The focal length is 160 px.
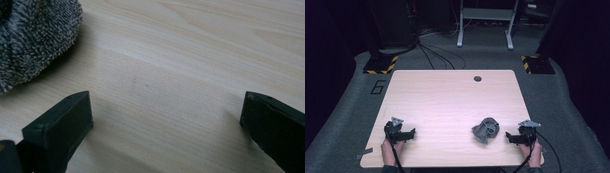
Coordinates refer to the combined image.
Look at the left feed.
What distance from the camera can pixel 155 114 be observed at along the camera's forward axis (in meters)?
0.100

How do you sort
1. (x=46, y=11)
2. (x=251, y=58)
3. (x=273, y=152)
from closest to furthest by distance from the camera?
(x=273, y=152) < (x=46, y=11) < (x=251, y=58)

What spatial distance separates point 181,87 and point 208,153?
44mm

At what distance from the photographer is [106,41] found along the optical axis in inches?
5.05

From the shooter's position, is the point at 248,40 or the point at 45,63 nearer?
the point at 45,63

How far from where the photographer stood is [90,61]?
11.9cm

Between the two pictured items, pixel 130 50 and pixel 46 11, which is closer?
pixel 46 11

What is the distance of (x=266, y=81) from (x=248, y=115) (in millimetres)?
47

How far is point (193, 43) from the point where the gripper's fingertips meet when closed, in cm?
5.0

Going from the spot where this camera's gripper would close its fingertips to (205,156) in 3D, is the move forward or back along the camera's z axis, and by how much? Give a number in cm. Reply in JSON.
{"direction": "back", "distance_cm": 2.4}

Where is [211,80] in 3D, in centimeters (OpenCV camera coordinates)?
(4.2, -0.4, 11.1)

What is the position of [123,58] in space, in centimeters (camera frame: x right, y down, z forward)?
(-2.2, -2.1, 12.0)

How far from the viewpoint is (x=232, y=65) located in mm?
117

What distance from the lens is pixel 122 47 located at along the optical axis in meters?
0.125

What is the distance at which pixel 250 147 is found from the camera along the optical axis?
0.091 m

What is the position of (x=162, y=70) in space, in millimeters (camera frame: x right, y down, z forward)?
(7, -11, 115)

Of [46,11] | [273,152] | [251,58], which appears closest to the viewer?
[273,152]

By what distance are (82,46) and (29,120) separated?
64 mm

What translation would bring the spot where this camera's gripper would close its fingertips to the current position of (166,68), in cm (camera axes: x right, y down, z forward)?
(0.2, -2.0, 0.3)

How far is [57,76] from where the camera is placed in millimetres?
113

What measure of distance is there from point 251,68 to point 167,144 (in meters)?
0.083

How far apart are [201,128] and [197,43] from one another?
0.226 ft

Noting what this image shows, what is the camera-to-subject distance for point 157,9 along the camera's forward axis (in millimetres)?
146

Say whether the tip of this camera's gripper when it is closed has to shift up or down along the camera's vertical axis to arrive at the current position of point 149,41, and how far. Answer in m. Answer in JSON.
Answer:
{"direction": "up", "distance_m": 0.043}

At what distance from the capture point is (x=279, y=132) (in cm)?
6.4
